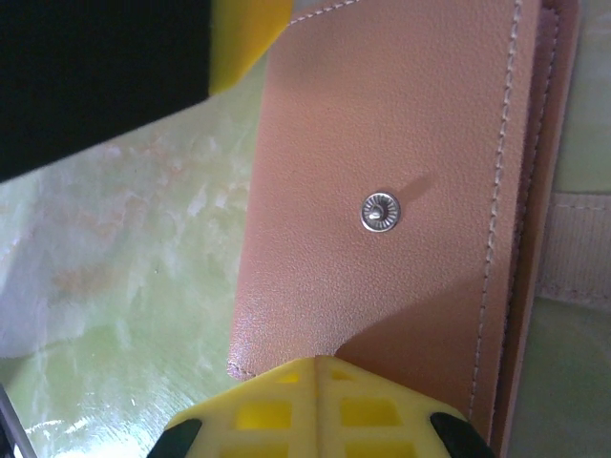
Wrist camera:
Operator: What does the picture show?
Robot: A stitched leather-like case with a metal snap lies on a shiny surface, with yellow gripper parts in view.
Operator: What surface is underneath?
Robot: A shiny, pale green marbled surface
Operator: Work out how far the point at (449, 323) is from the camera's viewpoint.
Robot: Around 3.1 inches.
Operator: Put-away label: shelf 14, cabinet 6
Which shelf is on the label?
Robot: The label says shelf 14.
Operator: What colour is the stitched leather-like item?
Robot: Tan brown
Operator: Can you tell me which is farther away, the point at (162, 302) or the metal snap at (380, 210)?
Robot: The point at (162, 302).
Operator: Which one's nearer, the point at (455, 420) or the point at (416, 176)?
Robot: The point at (455, 420).
